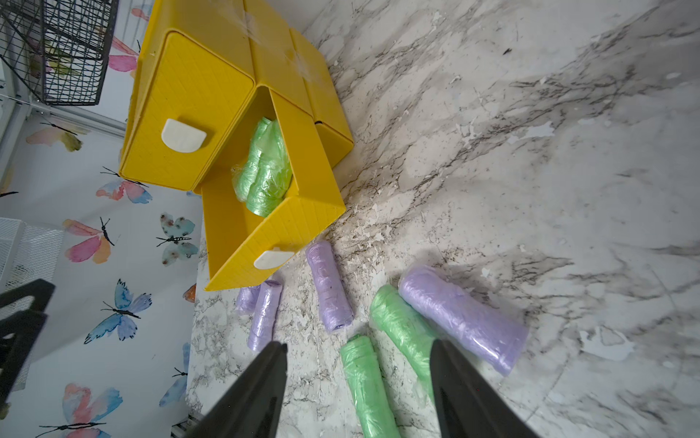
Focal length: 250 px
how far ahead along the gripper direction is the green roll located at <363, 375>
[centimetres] 9.7 centimetres
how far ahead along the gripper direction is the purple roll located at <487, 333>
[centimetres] 6.6 centimetres
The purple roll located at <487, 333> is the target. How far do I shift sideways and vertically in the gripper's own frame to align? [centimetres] 10.0 centimetres to the right, then 6.6 centimetres down
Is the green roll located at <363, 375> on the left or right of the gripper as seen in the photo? Right
